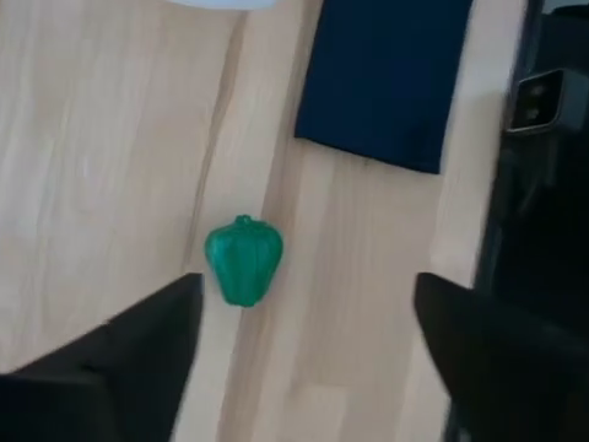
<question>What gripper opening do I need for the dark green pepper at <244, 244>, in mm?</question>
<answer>roughly 49mm</answer>
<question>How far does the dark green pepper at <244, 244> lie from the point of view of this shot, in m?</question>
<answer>roughly 0.263m</answer>
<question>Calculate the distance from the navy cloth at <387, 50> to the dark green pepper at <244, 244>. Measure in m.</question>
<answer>roughly 0.177m</answer>
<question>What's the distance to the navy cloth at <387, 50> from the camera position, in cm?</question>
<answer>roughly 29.2cm</answer>
